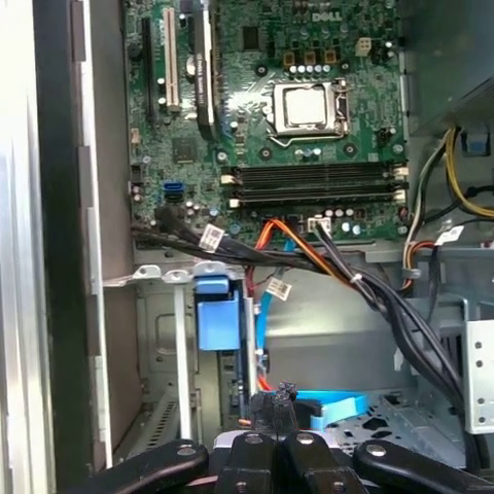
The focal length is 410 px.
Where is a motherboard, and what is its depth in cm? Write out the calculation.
Pixel: (266, 112)
Edges: (130, 121), (401, 121)
Span in pixels = 401 - 130 = 271 px
Actual span ≈ 24.3 cm
Distance = focal length * actual span / span in pixels = 410 * 24.3 / 271 = 36.8 cm
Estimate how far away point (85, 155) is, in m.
0.208
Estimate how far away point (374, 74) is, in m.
0.364
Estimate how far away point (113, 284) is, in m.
0.221
